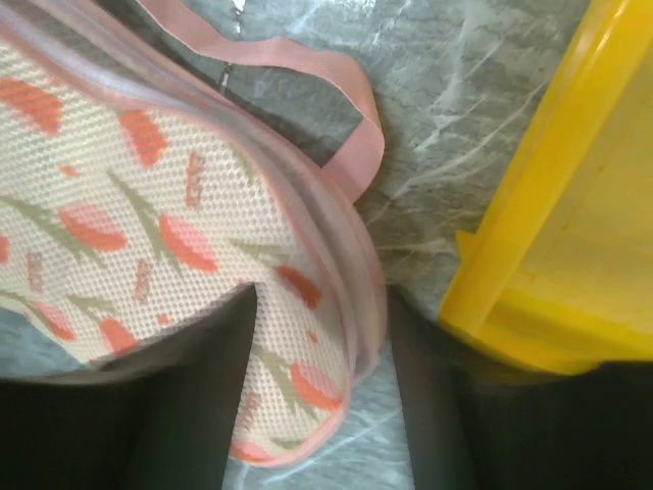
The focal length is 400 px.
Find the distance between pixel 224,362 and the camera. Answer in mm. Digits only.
110

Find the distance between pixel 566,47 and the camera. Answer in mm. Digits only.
145

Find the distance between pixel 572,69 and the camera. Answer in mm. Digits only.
142

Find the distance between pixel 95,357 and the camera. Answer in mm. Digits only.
198

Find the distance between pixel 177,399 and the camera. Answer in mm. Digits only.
78

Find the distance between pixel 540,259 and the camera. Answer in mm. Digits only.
181

